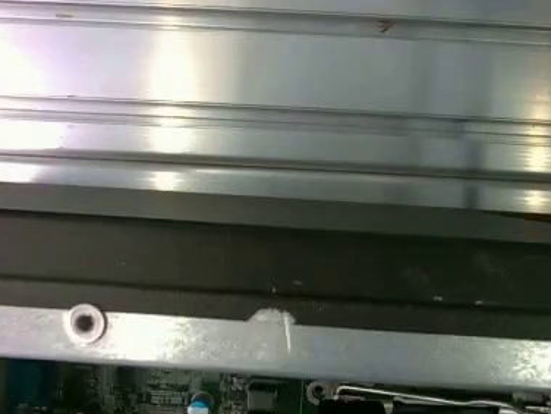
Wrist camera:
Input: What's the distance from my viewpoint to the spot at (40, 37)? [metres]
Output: 0.242m from the camera.
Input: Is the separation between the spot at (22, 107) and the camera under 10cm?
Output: No.
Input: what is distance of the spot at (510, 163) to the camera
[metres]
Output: 0.237m from the camera.
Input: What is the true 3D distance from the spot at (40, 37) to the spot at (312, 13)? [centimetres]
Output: ~11.2cm
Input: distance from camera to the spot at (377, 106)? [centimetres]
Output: Roughly 24.1cm.
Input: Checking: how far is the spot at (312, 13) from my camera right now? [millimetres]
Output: I'd estimate 238mm.
